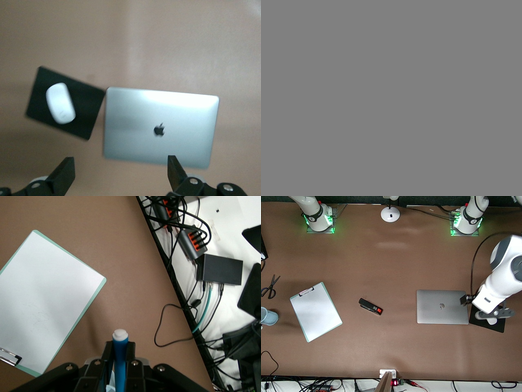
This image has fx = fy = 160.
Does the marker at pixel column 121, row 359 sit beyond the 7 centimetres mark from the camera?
Yes.
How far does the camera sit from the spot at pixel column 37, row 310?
39.7 centimetres.
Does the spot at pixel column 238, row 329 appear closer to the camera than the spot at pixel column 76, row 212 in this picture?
No.
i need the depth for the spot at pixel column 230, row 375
54.4 centimetres.
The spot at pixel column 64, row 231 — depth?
41.4 centimetres.
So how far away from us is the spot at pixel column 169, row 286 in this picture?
48.2 centimetres.
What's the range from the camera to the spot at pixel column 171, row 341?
48.3 centimetres.
